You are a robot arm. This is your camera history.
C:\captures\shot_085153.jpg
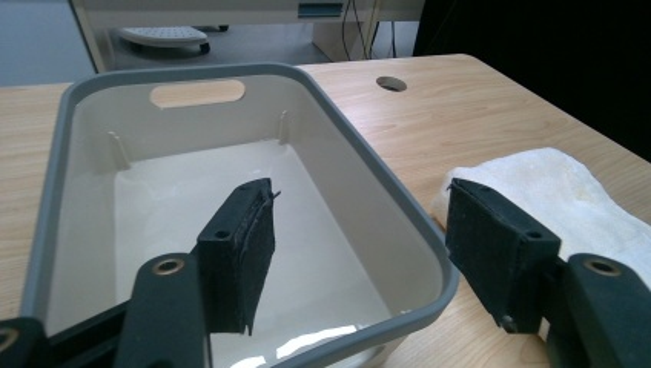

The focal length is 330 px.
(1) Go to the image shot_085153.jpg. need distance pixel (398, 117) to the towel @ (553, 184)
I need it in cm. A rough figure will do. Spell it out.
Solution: Twenty centimetres
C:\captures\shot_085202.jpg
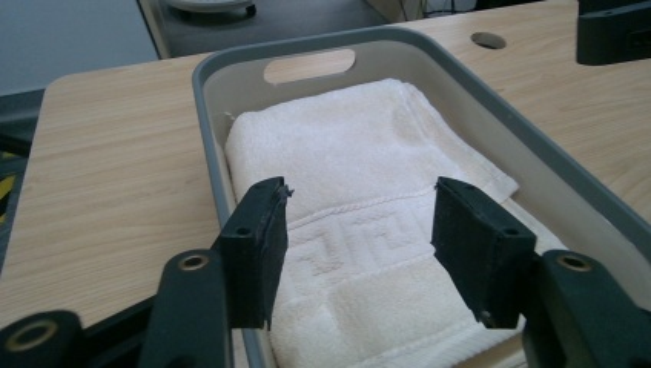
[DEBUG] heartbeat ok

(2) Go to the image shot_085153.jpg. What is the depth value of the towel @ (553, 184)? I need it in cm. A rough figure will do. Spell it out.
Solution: Thirty-one centimetres
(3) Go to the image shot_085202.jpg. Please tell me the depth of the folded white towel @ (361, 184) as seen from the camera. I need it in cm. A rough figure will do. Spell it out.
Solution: Twenty-two centimetres
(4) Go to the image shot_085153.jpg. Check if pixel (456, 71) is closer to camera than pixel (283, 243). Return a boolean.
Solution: False
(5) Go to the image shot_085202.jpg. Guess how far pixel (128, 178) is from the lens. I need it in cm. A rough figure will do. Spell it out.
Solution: Twenty-nine centimetres
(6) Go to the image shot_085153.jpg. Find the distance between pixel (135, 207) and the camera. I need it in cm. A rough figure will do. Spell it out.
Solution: Twenty-eight centimetres
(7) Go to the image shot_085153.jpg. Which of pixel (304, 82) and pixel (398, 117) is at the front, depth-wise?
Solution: Pixel (304, 82)
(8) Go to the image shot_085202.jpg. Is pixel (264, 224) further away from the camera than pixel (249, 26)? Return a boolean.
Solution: False
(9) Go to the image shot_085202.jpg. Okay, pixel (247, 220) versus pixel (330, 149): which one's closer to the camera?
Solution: Pixel (247, 220)
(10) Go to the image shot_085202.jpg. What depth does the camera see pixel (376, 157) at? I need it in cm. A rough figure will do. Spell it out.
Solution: Twenty-four centimetres
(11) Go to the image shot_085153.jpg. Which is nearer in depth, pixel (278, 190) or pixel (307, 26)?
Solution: Pixel (278, 190)
